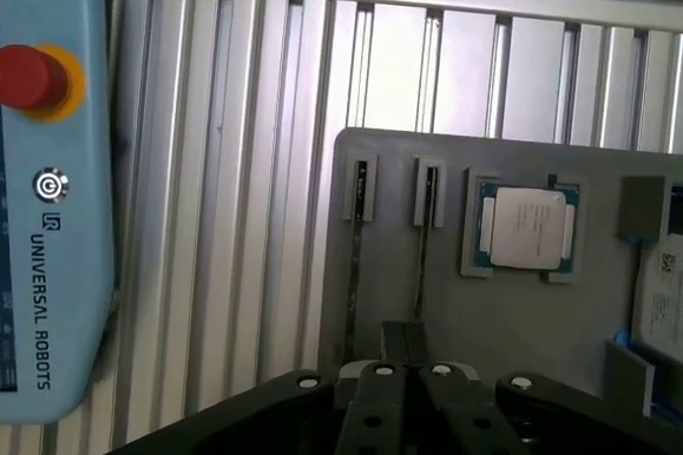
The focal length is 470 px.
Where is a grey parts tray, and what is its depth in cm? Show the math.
Pixel: (380, 258)
Edge pixels: (327, 250), (633, 273)
Size in the image = sqrt((633 - 327)^2 + (273 - 250)^2) = 307 px
Real size: about 17.2 cm
Depth = focal length * real size / size in the image = 470 * 17.2 / 307 = 26.3 cm
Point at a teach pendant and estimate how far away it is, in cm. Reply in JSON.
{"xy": [50, 200], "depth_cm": 22.7}
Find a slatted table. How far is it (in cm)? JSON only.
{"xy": [249, 213], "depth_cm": 26.8}
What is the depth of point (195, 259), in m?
0.27
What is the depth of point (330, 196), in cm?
26.2
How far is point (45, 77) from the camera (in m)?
0.20
